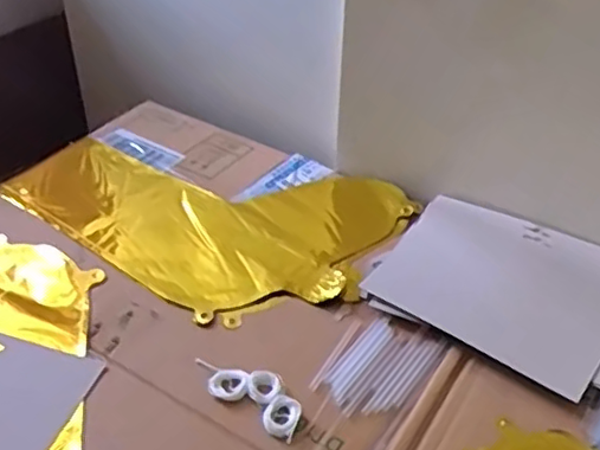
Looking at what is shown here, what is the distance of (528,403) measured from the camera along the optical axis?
52.6cm

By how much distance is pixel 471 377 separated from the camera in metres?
0.54

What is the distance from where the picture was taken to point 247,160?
776 mm

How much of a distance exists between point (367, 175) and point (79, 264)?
295 millimetres

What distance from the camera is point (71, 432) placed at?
49.8 cm

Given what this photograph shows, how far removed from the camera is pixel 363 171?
730 mm

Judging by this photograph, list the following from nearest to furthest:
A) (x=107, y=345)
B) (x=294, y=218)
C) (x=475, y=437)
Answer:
(x=475, y=437), (x=107, y=345), (x=294, y=218)

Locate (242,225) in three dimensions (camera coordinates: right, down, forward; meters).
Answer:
(-0.055, 0.001, 0.678)

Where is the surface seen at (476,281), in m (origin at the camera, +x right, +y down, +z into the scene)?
(0.153, 0.049, 0.611)

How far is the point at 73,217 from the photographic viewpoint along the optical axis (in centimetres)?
70.7

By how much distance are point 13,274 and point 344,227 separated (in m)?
0.32

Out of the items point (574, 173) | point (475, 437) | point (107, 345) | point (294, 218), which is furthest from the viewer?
point (294, 218)

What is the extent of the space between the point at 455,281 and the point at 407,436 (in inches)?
6.31

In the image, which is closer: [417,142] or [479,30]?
[479,30]

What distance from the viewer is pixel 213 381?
1.746 feet

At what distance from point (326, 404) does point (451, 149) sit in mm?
296

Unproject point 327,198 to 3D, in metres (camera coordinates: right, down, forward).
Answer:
(0.029, -0.028, 0.751)

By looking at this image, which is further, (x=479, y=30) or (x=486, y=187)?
(x=486, y=187)

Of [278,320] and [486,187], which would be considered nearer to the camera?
[278,320]

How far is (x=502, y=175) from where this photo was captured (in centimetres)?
67.8

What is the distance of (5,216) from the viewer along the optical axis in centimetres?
68.9

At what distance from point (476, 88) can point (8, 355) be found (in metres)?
0.46

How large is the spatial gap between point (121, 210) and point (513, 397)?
40.7 centimetres
